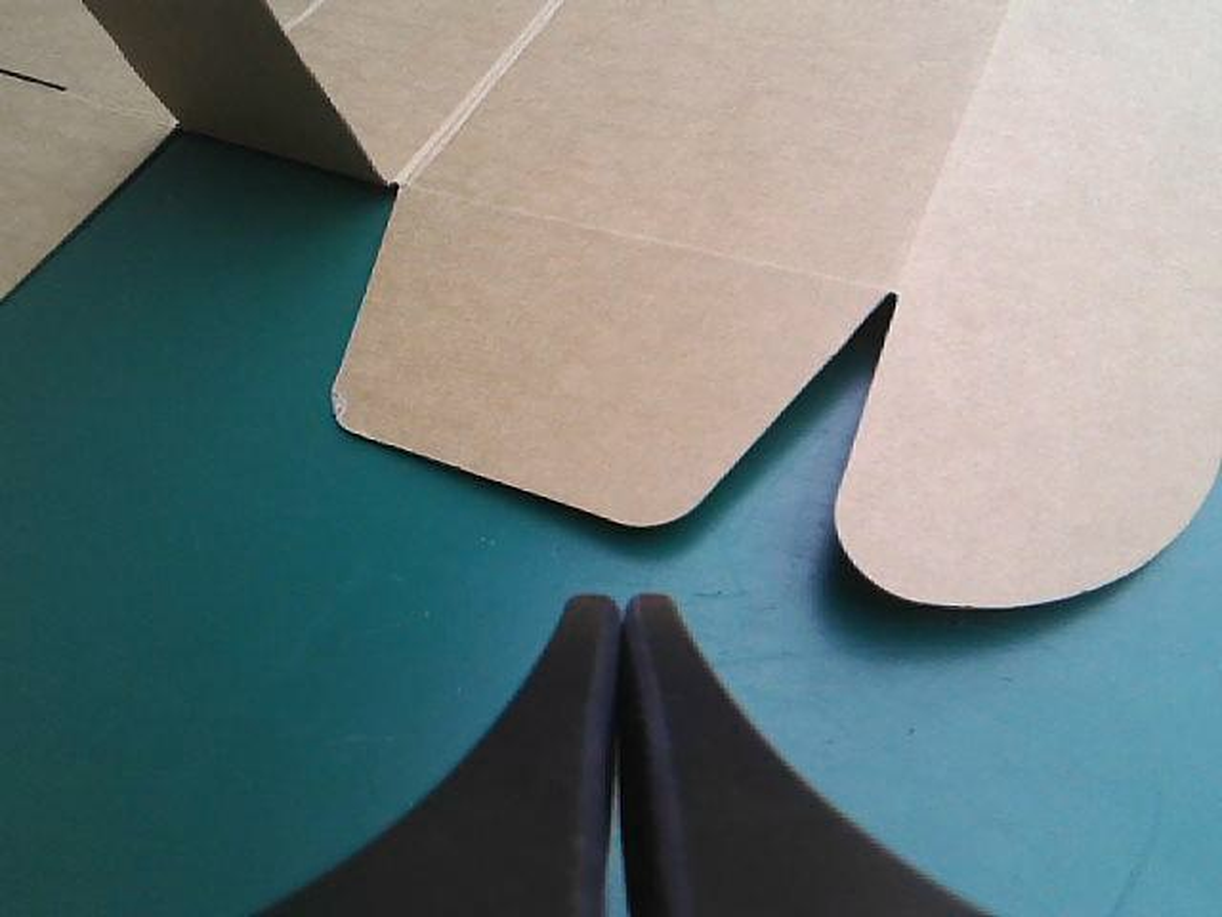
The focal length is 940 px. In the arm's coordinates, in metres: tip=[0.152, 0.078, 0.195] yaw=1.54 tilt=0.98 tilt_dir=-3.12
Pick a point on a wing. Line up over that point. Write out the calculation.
Wing: pixel (1051, 383)
Spot straight below the gripper: (641, 849)
Offset right in the picture ≈ 0.118 m
Offset up in the picture ≈ 0.124 m
Picture right, in the arm's axes = (cos(yaw), sin(yaw)) = (cos(1.54), sin(1.54)) = (0.031, 1.000)
Picture up, in the arm's axes = (-sin(yaw), cos(yaw)) = (-1.000, 0.031)
Move = offset right × picture right + offset up × picture up = 0.118 × (0.031, 1.000) + 0.124 × (-1.000, 0.031) = (-0.120, 0.122) m
New position = tip + move = (0.152, 0.078) + (-0.120, 0.122) = (0.032, 0.200) m
Length of the move = √((-0.120)² + 0.122²) = 0.171 m
Already lined up (within 0.02 m)? 0.171 ≥ 0.02, so no
